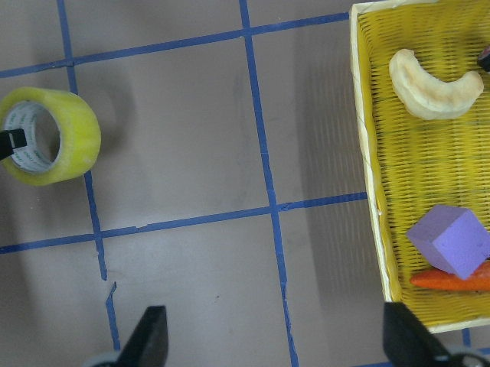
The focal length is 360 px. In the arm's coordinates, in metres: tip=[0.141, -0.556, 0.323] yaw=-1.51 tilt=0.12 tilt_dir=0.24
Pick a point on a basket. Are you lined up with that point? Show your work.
Basket: pixel (423, 164)
Spot straight below the gripper: (263, 229)
Offset right in the image ≈ 0.210 m
Offset up in the image ≈ 0.083 m
Image right, in the arm's axes = (cos(yaw), sin(yaw)) = (cos(-1.51), sin(-1.51)) = (0.061, -0.998)
Image up, in the arm's axes = (-sin(yaw), cos(yaw)) = (0.998, 0.061)
Move = offset right · image right + offset up · image up = 0.210 · (0.061, -0.998) + 0.083 · (0.998, 0.061) = (0.096, -0.205) m
Target = tip + move = (0.141, -0.556) + (0.096, -0.205) = (0.237, -0.761) m
Length of the move = √(0.096² + (-0.205)²) = 0.226 m
Lined up (within 0.02 m)? 0.226 ≥ 0.02, so no
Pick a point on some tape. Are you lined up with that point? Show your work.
Tape: pixel (24, 105)
Spot straight below the gripper: (263, 229)
Offset right in the image ≈ -0.281 m
Offset up in the image ≈ 0.160 m
Image right, in the arm's axes = (cos(yaw), sin(yaw)) = (cos(-1.51), sin(-1.51)) = (0.061, -0.998)
Image up, in the arm's axes = (-sin(yaw), cos(yaw)) = (0.998, 0.061)
Move = offset right · image right + offset up · image up = -0.281 · (0.061, -0.998) + 0.160 · (0.998, 0.061) = (0.143, 0.290) m
Target = tip + move = (0.141, -0.556) + (0.143, 0.290) = (0.284, -0.266) m
Length of the move = √(0.143² + 0.290²) = 0.323 m
Lined up (within 0.02 m)? 0.323 ≥ 0.02, so no
